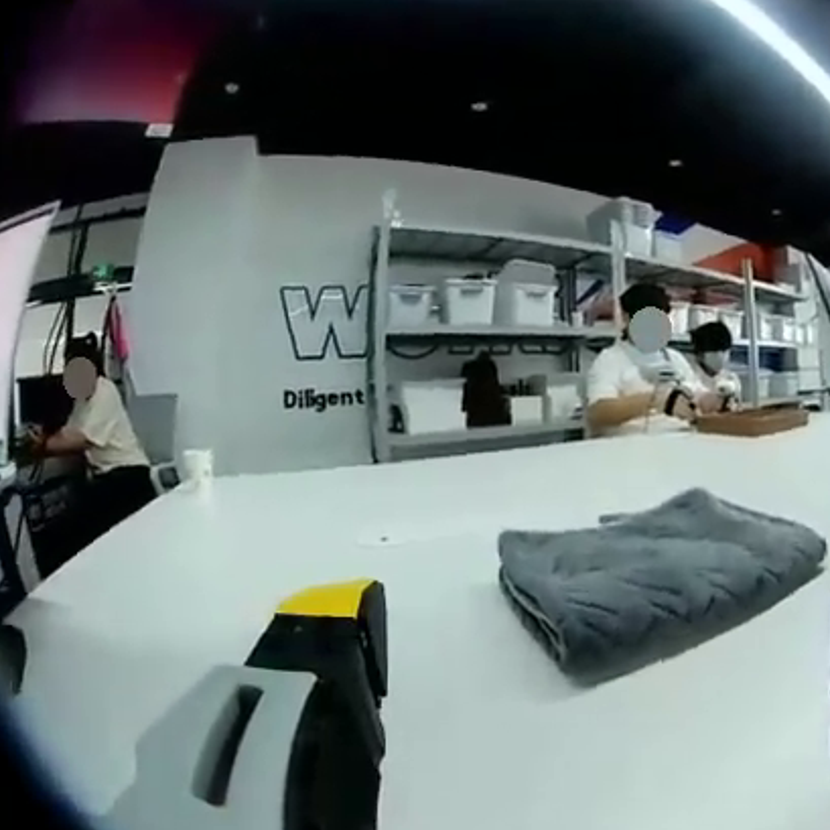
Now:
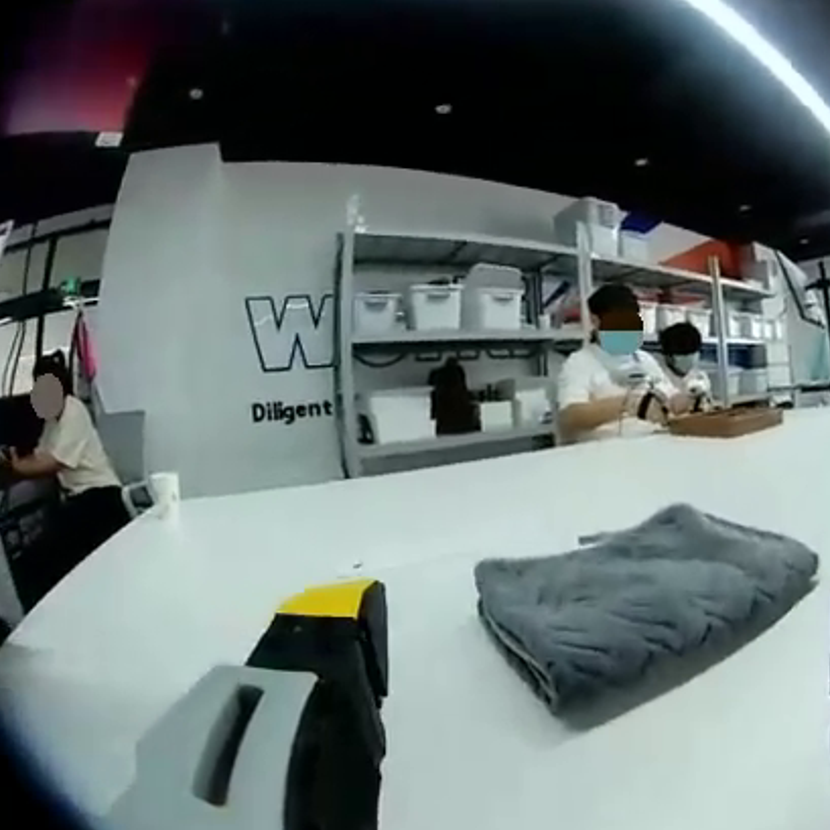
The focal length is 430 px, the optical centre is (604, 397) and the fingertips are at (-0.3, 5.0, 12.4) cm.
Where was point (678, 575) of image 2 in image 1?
[689, 552]
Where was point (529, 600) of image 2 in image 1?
[546, 567]
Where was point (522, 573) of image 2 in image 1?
[542, 544]
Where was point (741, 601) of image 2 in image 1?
[747, 577]
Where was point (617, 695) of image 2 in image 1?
[624, 655]
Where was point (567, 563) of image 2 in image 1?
[585, 537]
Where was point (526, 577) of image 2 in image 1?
[545, 547]
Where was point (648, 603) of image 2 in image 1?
[657, 573]
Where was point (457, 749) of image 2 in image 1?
[467, 699]
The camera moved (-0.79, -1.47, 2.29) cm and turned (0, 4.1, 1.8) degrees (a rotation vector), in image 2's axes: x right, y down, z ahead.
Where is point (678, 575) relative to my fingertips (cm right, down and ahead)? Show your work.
In image 1: (689, 552)
Lens distortion: too large to triangulate
Estimated depth ≈ 30.6 cm
Right of the camera ≈ 5.7 cm
Down from the camera ≈ 13.6 cm
From the fingertips = (right, down, depth) − fingertips = (5.7, 13.6, 30.6) − (-0.3, 5.0, 12.4) = (6.0, 8.6, 18.2) cm
Would closing now pinch that exact spot? no
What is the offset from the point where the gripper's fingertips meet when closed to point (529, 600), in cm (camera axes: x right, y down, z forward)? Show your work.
In image 1: (546, 567)
Lens distortion: too large to triangulate
Estimated depth ≈ 28.5 cm
Right of the camera ≈ -5.4 cm
Down from the camera ≈ 14.7 cm
From the fingertips = (right, down, depth) − fingertips = (-5.4, 14.7, 28.5) − (-0.3, 5.0, 12.4) = (-5.1, 9.7, 16.1) cm
Would closing now pinch that exact spot? no
